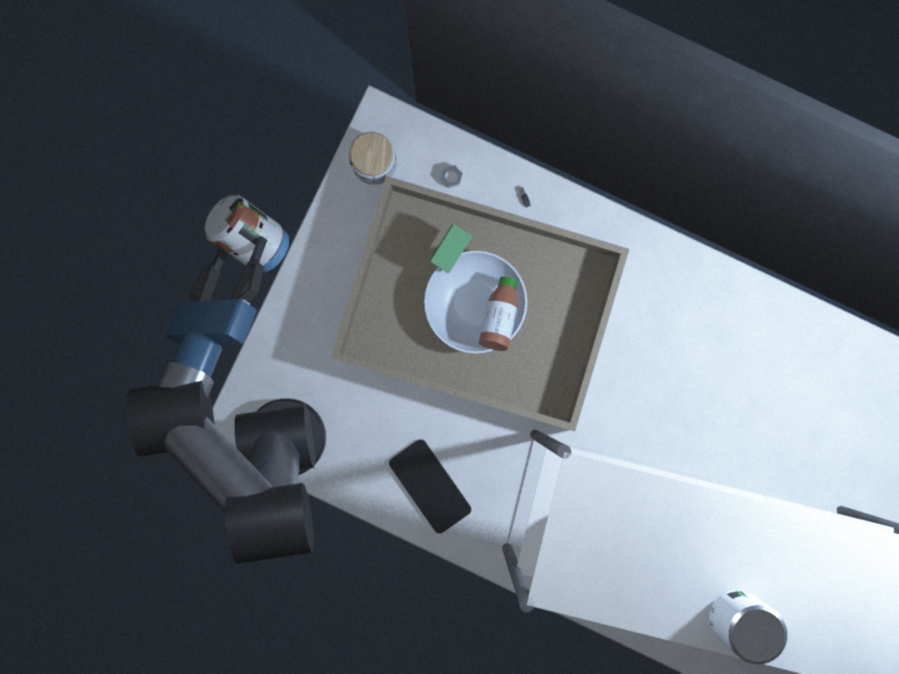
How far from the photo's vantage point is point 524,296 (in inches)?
86.91

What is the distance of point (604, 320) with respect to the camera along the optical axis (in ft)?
7.153

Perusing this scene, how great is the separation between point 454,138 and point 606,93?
0.851 feet

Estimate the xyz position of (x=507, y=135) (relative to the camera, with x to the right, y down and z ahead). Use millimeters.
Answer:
(124, -436, 3006)

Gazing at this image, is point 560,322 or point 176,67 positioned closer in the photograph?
point 560,322

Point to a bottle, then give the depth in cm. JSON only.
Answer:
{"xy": [499, 316], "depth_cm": 216.8}

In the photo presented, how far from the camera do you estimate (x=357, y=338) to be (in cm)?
225.2

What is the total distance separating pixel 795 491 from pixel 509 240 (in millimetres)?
616

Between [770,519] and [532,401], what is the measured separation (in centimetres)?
64.3

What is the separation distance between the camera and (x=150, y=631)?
10.088 ft

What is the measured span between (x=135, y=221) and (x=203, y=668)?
100.4cm

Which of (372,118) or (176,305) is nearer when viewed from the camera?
(372,118)

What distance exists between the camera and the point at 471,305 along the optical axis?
7.380 feet

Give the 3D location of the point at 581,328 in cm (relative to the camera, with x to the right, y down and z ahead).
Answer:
(21.4, -1.4, 225.2)

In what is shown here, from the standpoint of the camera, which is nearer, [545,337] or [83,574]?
[545,337]

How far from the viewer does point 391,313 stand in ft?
7.392

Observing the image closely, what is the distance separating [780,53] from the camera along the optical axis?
3.119 meters

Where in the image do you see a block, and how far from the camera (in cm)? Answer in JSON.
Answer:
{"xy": [450, 248], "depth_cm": 217.6}

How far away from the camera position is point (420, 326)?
2.252m
